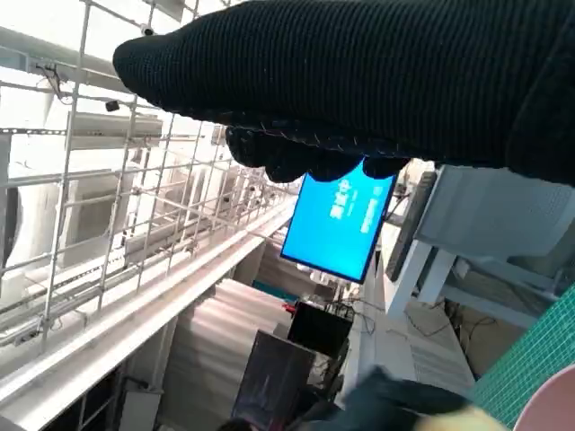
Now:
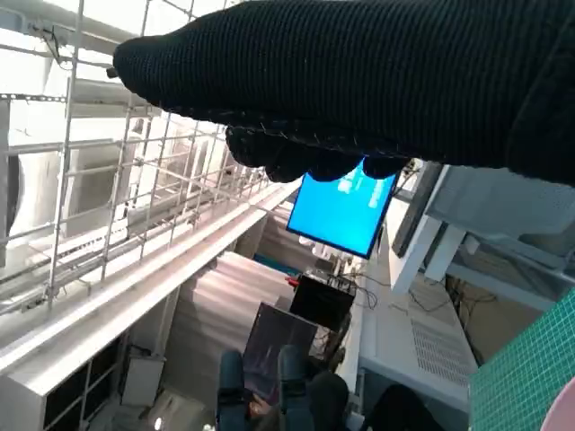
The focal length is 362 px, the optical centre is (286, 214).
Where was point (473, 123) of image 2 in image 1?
on the gripper
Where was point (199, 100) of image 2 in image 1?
on the gripper
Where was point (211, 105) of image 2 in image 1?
on the gripper
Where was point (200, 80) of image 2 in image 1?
on the gripper
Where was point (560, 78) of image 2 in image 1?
on the gripper
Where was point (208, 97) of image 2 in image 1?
on the gripper
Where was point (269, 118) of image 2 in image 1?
on the gripper
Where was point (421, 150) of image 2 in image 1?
on the gripper
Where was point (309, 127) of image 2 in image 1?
on the gripper
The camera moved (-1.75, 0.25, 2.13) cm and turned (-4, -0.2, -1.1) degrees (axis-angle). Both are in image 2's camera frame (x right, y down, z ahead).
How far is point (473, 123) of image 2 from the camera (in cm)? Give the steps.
Match in image 1: it moves with the camera, so can't triangulate
Depth by eye: about 5.3 cm
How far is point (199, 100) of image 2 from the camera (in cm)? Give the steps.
Match in image 1: it moves with the camera, so can't triangulate
Depth by eye: about 7.1 cm
